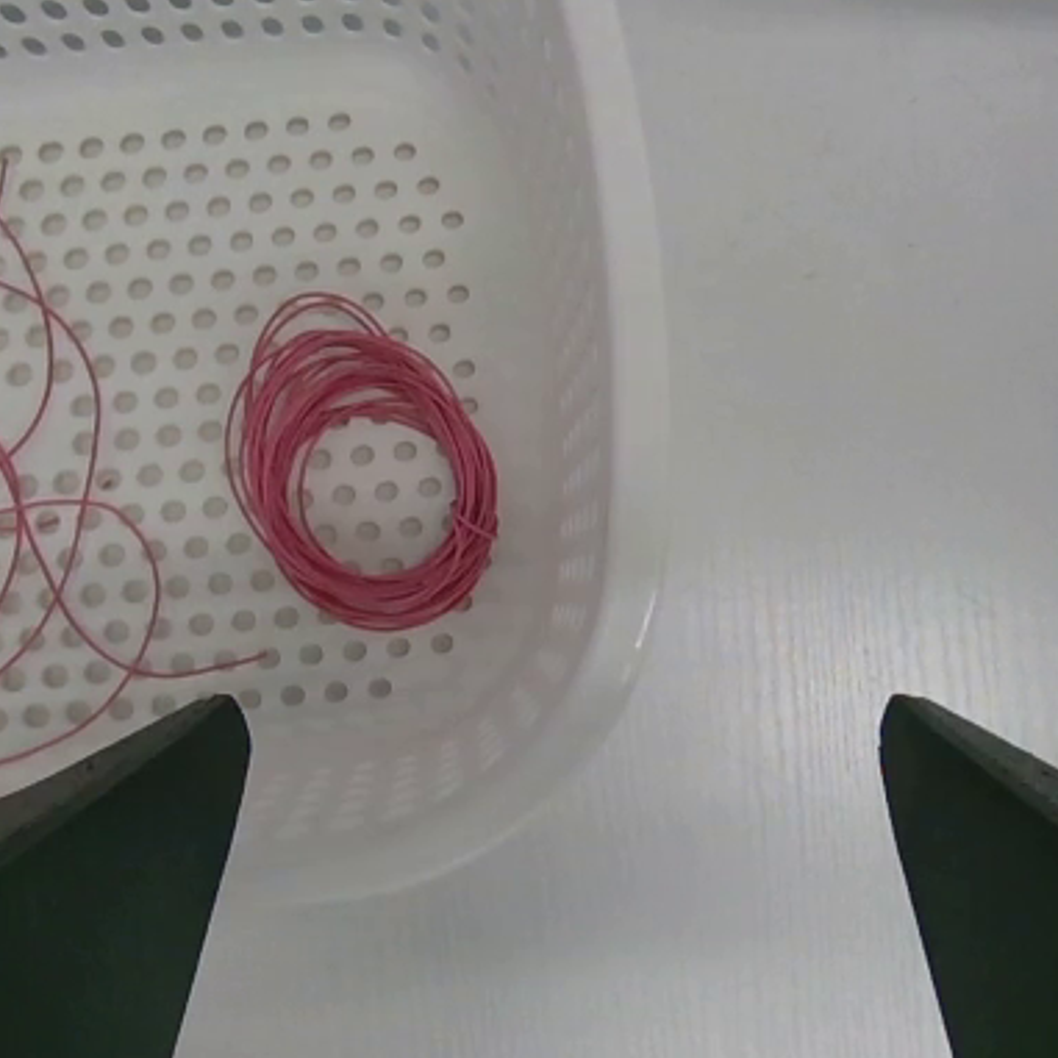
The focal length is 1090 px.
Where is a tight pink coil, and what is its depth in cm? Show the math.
Location: (315, 384)
Edge pixels: (265, 330), (454, 608)
Size in the image = sqrt((454 - 265)**2 + (608 - 330)**2) = 336 px
Physical size ~ 9.5 cm
Depth = focal length * physical size / size in the image = 1090 * 9.5 / 336 = 30.8 cm
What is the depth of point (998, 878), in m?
0.111
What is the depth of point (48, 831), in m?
0.096
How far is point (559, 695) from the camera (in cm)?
21.6
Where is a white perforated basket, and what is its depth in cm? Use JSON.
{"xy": [240, 109], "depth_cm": 30.7}
